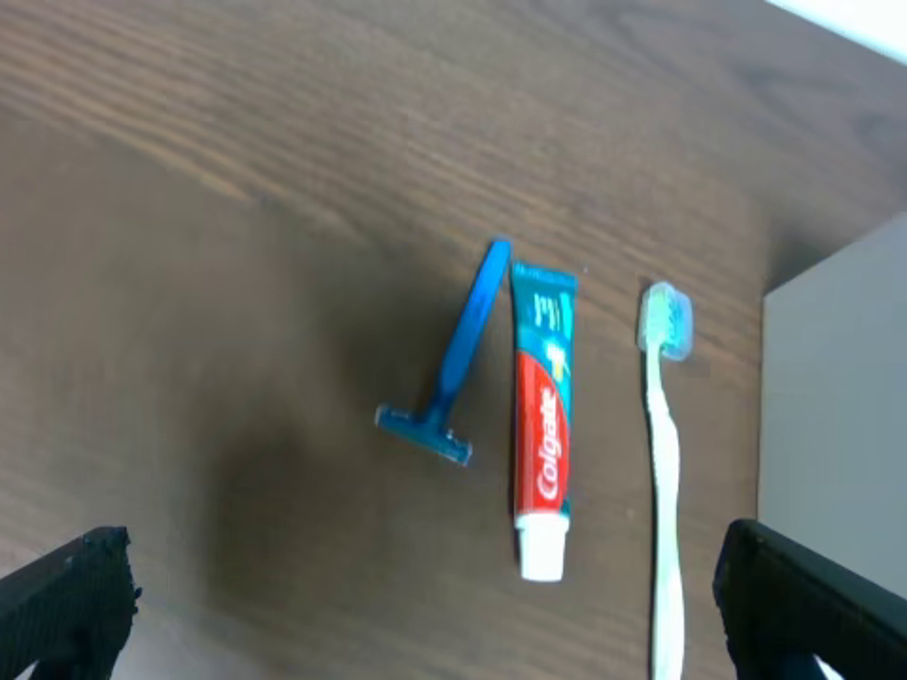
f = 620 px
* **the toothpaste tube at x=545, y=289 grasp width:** 2.3cm
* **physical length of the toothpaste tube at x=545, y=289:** 14.6cm
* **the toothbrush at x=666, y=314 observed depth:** 30.5cm
